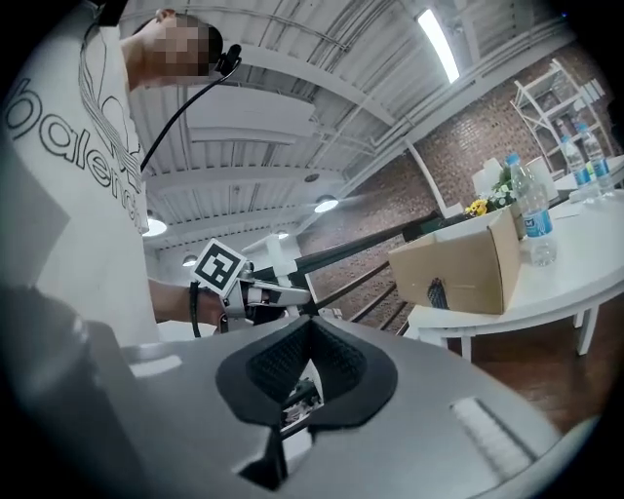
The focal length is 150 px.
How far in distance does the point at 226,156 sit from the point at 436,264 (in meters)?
2.738

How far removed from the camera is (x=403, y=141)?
2268mm

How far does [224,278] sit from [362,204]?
142.69 inches

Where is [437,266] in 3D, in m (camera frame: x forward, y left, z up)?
(0.222, -0.227, -0.036)

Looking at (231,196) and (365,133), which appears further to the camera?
(231,196)

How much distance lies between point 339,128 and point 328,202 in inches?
50.05

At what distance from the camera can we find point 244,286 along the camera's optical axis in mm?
205

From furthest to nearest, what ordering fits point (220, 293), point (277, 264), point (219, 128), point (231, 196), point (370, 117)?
point (231, 196) > point (370, 117) > point (219, 128) > point (277, 264) > point (220, 293)

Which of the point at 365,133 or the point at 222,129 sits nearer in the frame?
the point at 222,129

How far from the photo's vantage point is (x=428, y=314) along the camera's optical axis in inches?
9.35

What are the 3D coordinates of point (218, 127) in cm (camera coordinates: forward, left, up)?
(125.3, 110.1, 139.7)

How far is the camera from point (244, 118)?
1244 millimetres

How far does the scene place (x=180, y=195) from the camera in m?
2.107

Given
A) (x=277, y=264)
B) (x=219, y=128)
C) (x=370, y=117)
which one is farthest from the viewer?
(x=370, y=117)

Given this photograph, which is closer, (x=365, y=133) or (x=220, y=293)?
(x=220, y=293)

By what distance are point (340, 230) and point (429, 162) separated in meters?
2.644

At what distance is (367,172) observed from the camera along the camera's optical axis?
303.5 centimetres

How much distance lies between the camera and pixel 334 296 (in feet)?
2.256

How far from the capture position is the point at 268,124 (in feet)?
4.717

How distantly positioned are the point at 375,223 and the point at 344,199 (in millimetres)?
1101

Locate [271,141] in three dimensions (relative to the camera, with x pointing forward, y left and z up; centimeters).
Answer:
(167.3, 55.5, 139.7)

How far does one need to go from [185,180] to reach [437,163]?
164.31 inches

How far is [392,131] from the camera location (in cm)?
208.3
